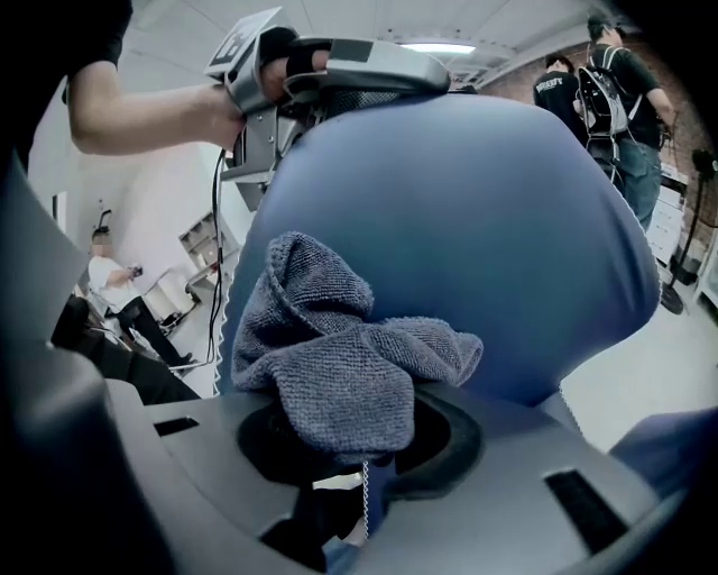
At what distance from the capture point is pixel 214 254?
2.017 meters

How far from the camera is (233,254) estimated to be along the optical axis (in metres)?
1.887

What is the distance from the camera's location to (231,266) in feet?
6.079

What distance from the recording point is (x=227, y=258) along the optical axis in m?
1.799

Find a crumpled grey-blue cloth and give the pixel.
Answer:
(336, 361)
